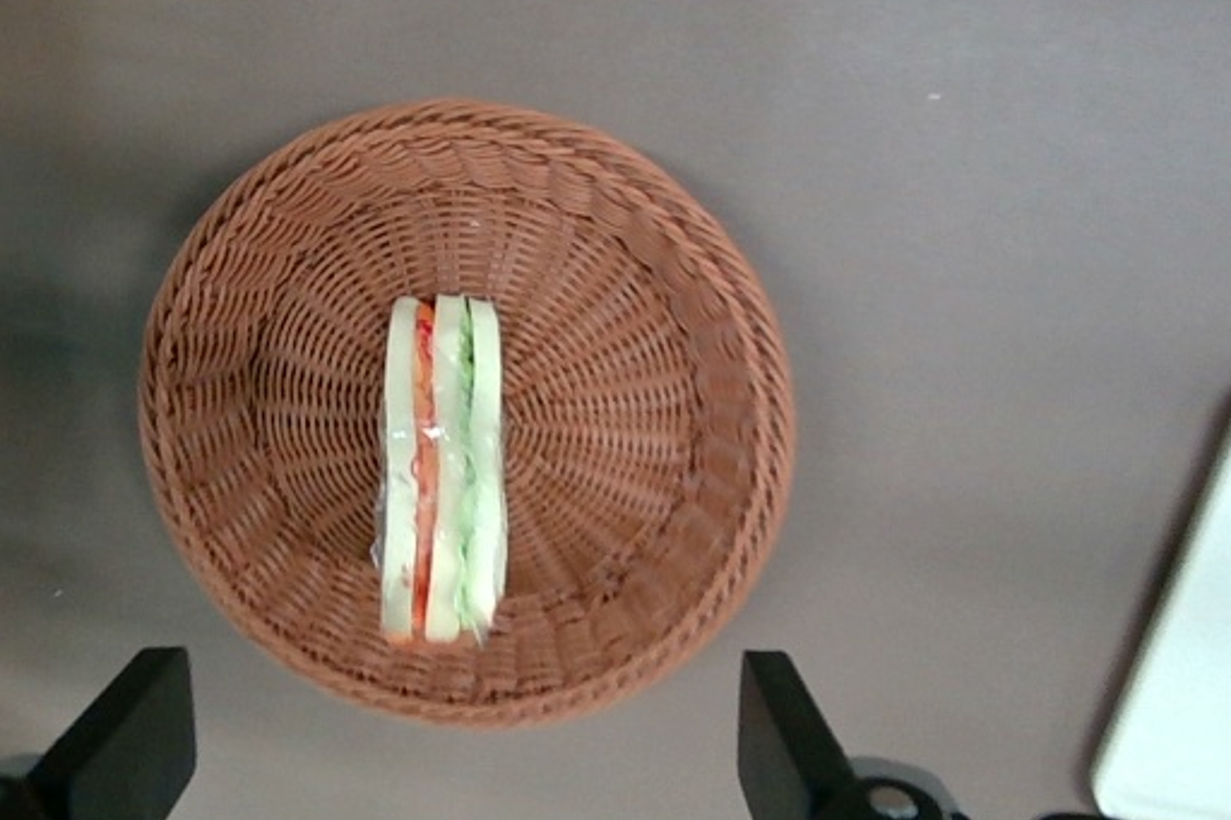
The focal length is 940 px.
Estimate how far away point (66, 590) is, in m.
0.51
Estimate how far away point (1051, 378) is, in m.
0.44
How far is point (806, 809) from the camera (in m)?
0.11
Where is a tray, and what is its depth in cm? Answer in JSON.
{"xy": [1222, 643], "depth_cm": 46.2}
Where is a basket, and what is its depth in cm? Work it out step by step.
Location: (657, 306)
Opposite edges: (140, 413), (792, 413)
Size in pixels = 792 - 140 = 652 px
True size ≈ 29.1 cm
Distance from the camera = focal length · true size / size in pixels = 940 · 29.1 / 652 = 42.0 cm
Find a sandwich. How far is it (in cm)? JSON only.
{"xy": [436, 472], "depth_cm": 38.7}
